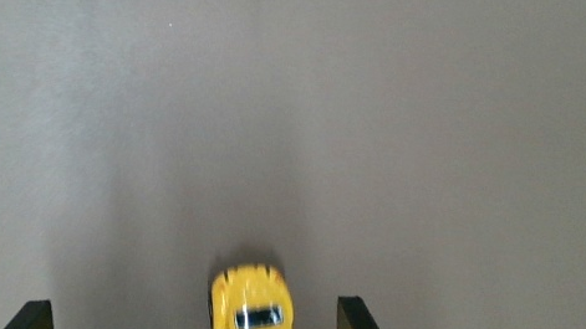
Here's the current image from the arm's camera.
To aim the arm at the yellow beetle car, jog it 0.02m right and 0.05m down.
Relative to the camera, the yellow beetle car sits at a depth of 0.25m.
